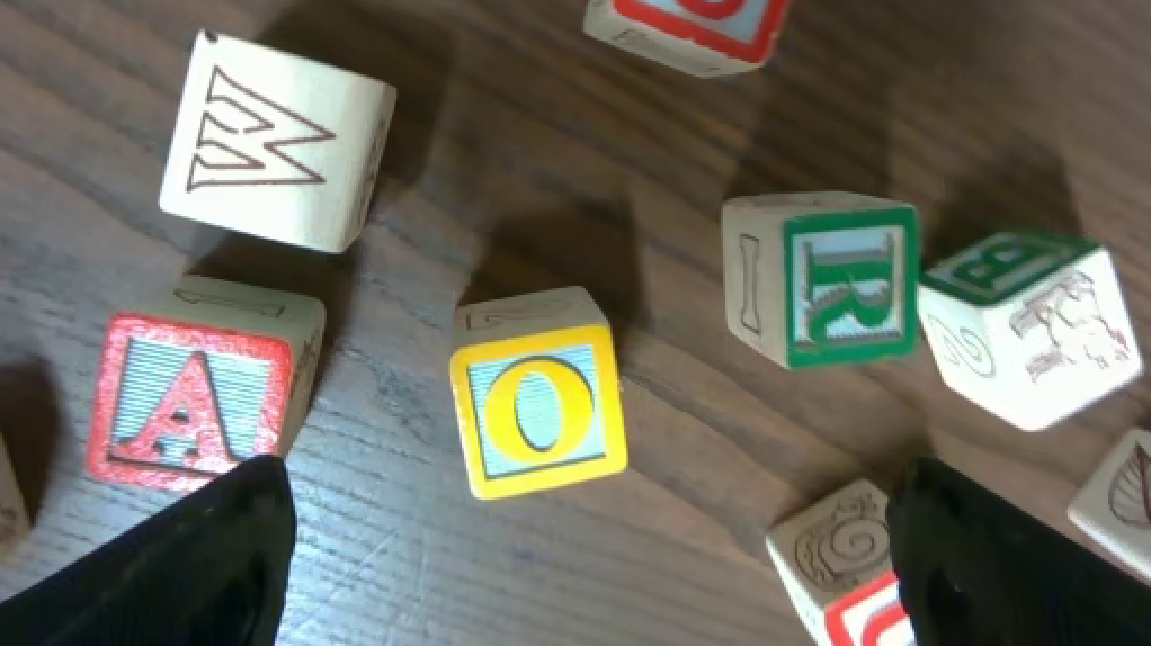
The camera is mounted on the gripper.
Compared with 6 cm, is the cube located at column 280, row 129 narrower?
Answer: Yep.
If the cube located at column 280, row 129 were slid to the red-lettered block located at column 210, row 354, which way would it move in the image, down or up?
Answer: Down.
